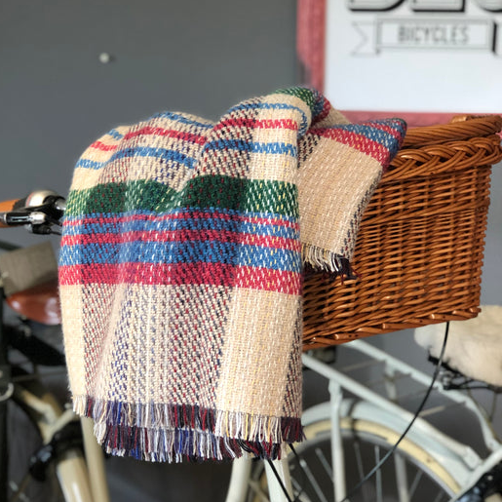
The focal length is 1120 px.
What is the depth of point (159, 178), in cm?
146.6
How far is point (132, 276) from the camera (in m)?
1.437
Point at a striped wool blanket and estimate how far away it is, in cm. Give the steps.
Pixel: (209, 269)
Edges: (115, 453), (299, 88)
Span in pixels = sqrt((299 - 115)^2 + (453 - 88)^2) = 409 px
Actual span ≈ 52.0 cm
Distance from the camera = focal length * actual span / span in pixels = 1120 * 52.0 / 409 = 142.4 cm
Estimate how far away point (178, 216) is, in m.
1.411
